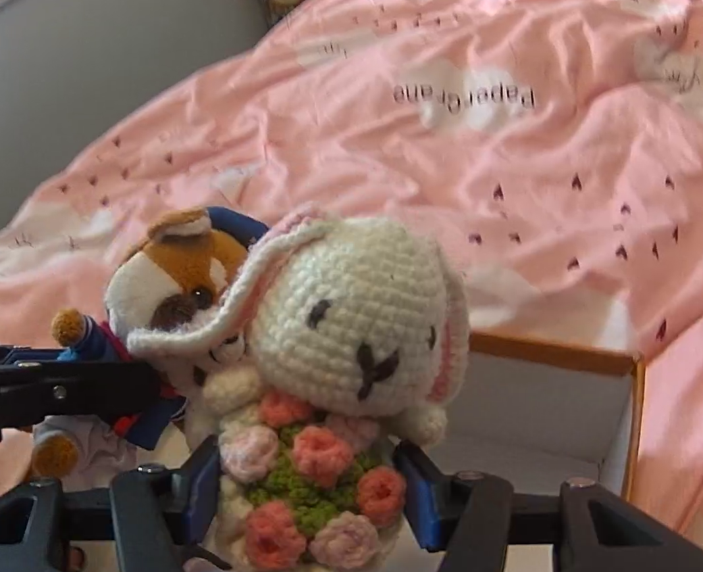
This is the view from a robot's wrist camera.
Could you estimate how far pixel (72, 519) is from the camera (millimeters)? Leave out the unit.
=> 75
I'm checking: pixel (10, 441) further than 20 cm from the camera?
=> Yes.
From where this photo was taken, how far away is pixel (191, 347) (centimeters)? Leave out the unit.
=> 13.2
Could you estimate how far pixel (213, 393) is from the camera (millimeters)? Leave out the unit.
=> 132
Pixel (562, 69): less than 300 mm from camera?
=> No.
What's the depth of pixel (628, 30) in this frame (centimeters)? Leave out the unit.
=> 54.4
